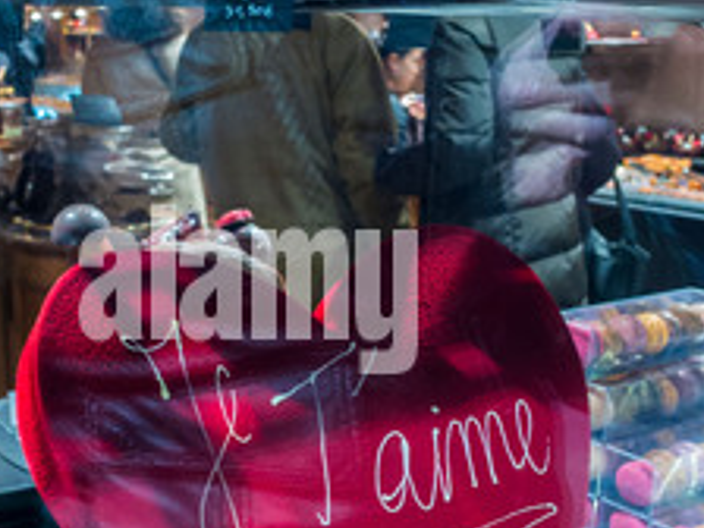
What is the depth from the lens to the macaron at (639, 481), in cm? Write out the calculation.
Opposite edges: (644, 456), (644, 510)
Actual span across the view ~ 4.3 cm
Span in the image = 510 - 456 = 54 px
Focal length ~ 1040 px
Depth = focal length * actual span / span in the image = 1040 * 4.3 / 54 = 82.8 cm
